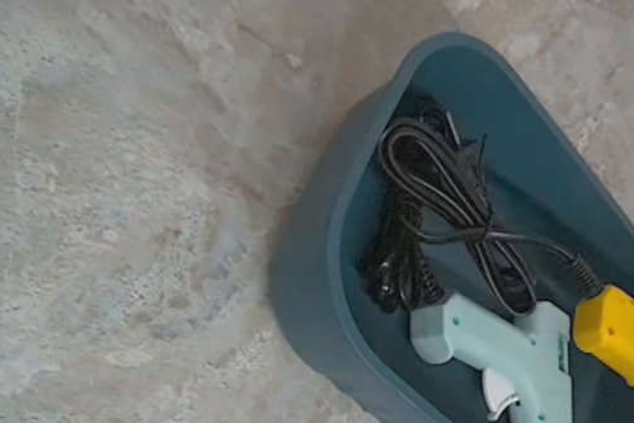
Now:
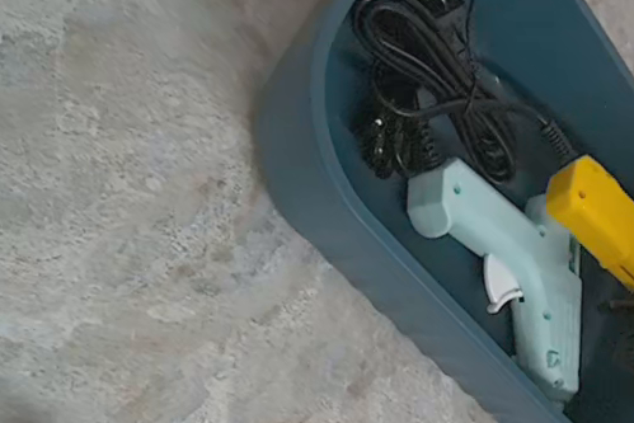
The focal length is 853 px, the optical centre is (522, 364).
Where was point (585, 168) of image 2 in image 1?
moved
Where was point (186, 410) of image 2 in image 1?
out of view
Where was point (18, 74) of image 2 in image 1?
out of view
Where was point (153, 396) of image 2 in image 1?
out of view
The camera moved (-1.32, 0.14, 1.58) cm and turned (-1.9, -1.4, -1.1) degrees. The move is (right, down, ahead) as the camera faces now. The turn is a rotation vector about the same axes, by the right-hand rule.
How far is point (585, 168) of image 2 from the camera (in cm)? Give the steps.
In image 1: it moved, so can't triangulate
Depth by eye ~ 39.9 cm
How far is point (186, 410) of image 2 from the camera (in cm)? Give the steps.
In image 1: out of view, so can't triangulate
Depth by eye ~ 31.7 cm
